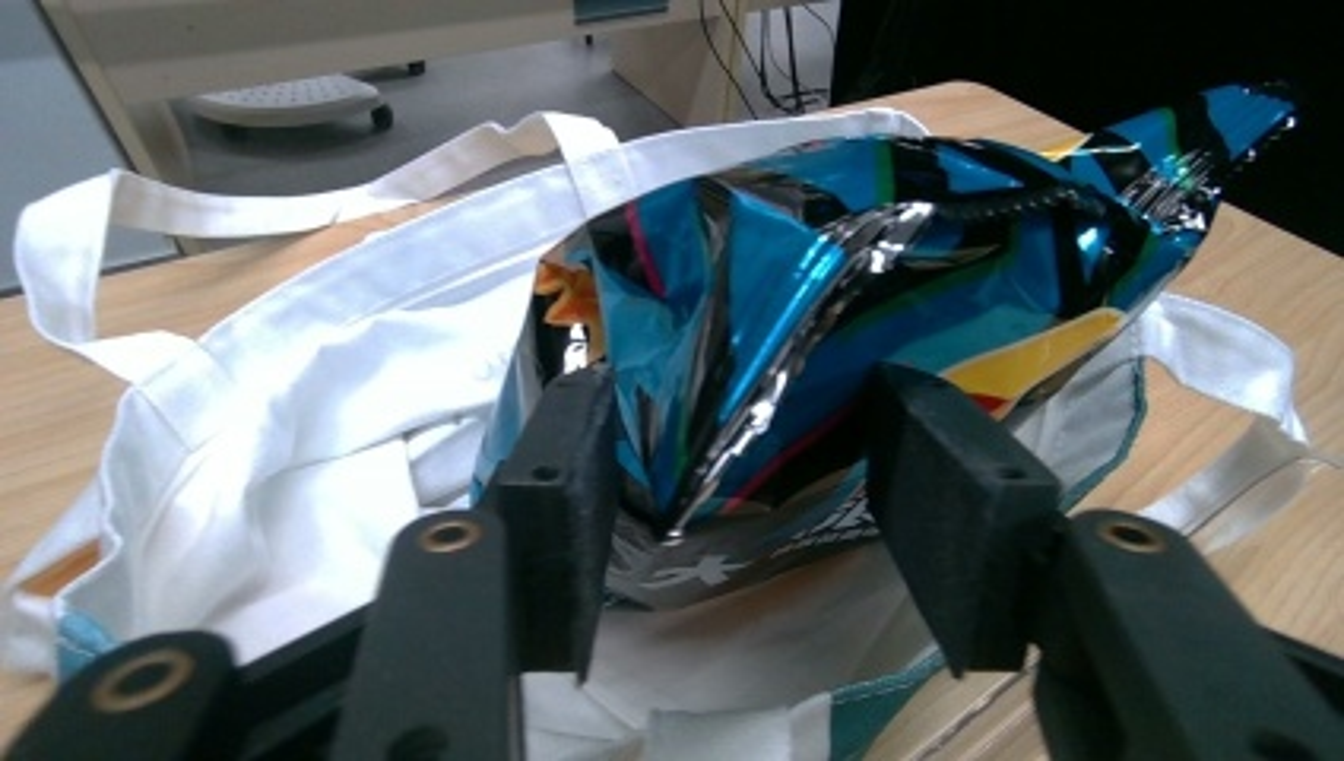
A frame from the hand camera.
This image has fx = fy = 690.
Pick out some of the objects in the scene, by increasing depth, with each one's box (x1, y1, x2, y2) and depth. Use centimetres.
1. white tote bag: [0, 111, 1309, 758], 20.7 cm
2. white office chair base: [190, 76, 393, 130], 158.8 cm

